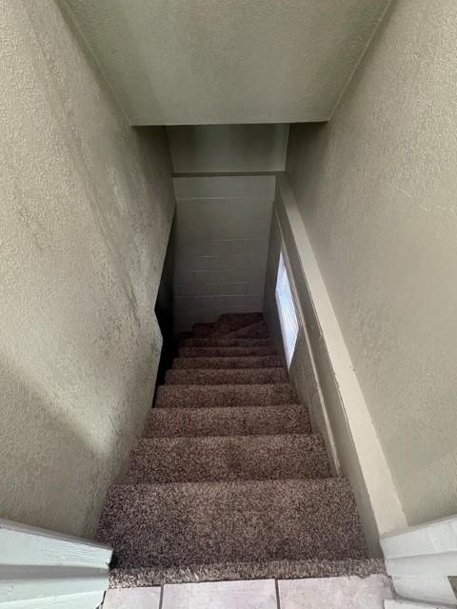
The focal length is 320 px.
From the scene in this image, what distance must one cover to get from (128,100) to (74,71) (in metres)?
0.39

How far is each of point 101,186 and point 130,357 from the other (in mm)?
758

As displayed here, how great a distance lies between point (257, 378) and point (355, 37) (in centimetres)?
213

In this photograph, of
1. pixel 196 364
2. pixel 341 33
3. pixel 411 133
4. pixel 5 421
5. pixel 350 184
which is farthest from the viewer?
pixel 196 364

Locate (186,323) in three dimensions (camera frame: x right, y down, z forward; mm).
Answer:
(-565, 255, 4380)

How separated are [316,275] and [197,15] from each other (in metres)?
1.18

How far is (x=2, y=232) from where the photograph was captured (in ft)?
2.14

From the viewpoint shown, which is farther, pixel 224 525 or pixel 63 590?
pixel 224 525

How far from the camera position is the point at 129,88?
1272 millimetres

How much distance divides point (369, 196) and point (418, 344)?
0.55 metres

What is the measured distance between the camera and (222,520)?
115 centimetres

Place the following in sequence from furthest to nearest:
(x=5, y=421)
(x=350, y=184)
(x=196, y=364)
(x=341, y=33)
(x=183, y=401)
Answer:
(x=196, y=364) > (x=183, y=401) > (x=350, y=184) > (x=341, y=33) > (x=5, y=421)

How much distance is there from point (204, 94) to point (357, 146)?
636 millimetres

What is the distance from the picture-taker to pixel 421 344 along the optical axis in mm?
796

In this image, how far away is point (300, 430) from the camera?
181 centimetres

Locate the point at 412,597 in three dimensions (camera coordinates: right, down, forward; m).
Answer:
(0.46, 0.73, 0.79)

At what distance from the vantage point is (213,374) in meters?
2.59

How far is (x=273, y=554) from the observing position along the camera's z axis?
42.2 inches

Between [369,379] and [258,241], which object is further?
[258,241]

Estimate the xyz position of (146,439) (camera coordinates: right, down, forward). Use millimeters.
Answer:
(-400, 658, 1587)

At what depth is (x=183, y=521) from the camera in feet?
3.81

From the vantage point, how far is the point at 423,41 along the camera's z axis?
767 millimetres

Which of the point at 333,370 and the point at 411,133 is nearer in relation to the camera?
the point at 411,133
